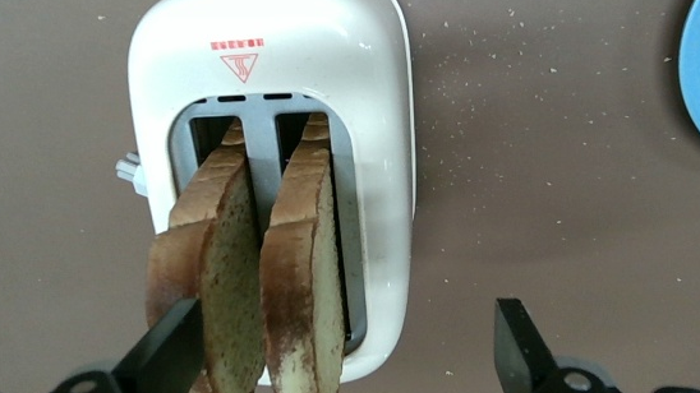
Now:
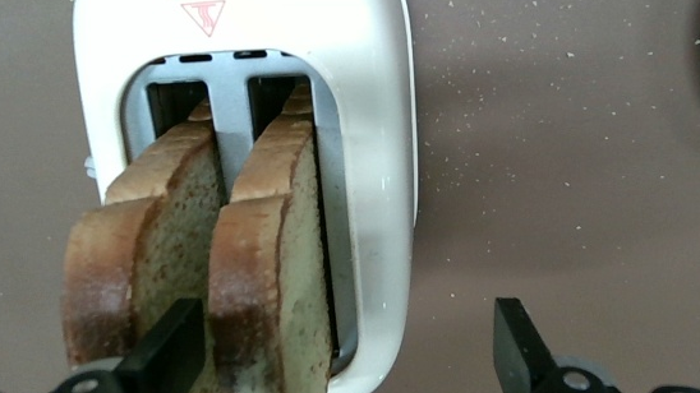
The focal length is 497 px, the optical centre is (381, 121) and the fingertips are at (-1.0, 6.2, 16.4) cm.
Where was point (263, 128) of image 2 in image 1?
[289, 155]
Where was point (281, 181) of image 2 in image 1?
[309, 208]
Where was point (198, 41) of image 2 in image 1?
[235, 86]
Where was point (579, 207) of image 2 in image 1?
[559, 204]
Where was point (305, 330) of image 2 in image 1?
[327, 321]
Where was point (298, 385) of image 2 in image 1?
[324, 365]
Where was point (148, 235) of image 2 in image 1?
[207, 252]
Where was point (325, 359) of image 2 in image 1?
[340, 342]
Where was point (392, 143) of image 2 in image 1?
[396, 167]
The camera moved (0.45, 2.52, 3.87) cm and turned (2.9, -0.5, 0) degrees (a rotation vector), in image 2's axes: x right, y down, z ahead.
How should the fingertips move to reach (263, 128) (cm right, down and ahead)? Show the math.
Same point in image 1: (289, 155)
Lens distortion: small
Corrected for the turn = (289, 155) rotated by (-2.9, 0.5, 0) degrees = (293, 180)
Parallax in y = 180 - 128 = 52 px
Pixels from centre = 180 - 121 = 59 px
Depth = (focal length * move down - pixels from centre * move ahead) / parallax = (497 * 2.52 - 59 * 3.87) / 52 = (1252.44 - 228.33) / 52 = 1024.11 / 52 = 19.7 cm
Right of the camera = (x - centre x) * depth / focal length = (263 - 381) * 19.7 / 497 = -4.7 cm
Down from the camera = (y - centre y) * depth / focal length = (128 - 121) * 19.7 / 497 = 0.3 cm
From the fingertips = (right, down, depth) - fingertips = (-4.7, 0.3, 19.7) - (-1.0, 6.2, 16.4) = (-3.7, -5.9, 3.3) cm
Between the fingers? no
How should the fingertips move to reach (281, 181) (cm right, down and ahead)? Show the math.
Same point in image 1: (309, 208)
Lens distortion: small
Corrected for the turn = (309, 208) rotated by (-2.9, 0.5, 0) degrees = (313, 234)
Parallax in y = 234 - 181 = 53 px
Pixels from centre = 234 - 121 = 113 px
Depth = (focal length * move down - pixels from centre * move ahead) / parallax = (497 * 2.52 - 113 * 3.87) / 53 = (1252.44 - 437.31) / 53 = 815.13 / 53 = 15.4 cm
Right of the camera = (x - centre x) * depth / focal length = (281 - 381) * 15.4 / 497 = -3.1 cm
Down from the camera = (y - centre y) * depth / focal length = (181 - 121) * 15.4 / 497 = 1.9 cm
From the fingertips = (right, down, depth) - fingertips = (-3.1, 1.9, 15.4) - (-1.0, 6.2, 16.4) = (-2.1, -4.3, -1.0) cm
Between the fingers? no
